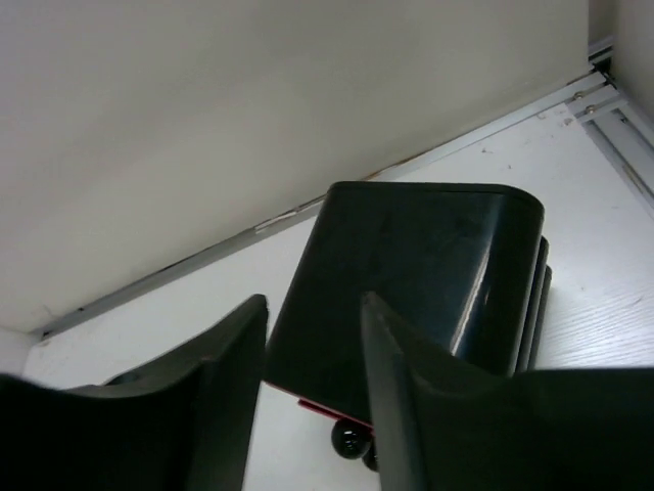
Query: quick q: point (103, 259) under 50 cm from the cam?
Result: no
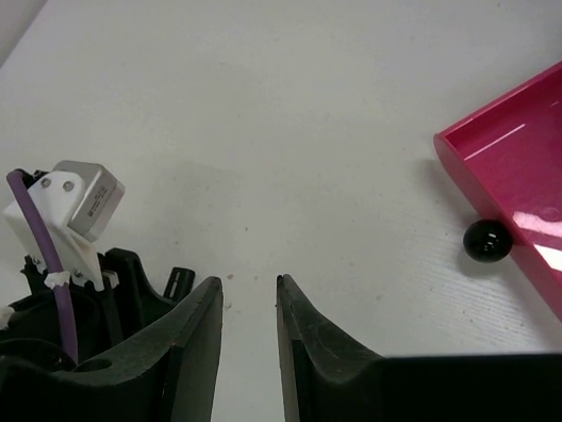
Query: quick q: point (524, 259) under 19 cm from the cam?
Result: no
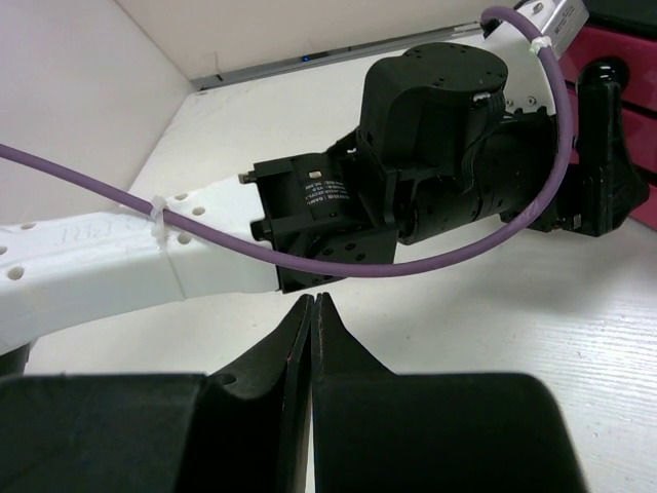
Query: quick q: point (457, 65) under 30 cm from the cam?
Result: yes
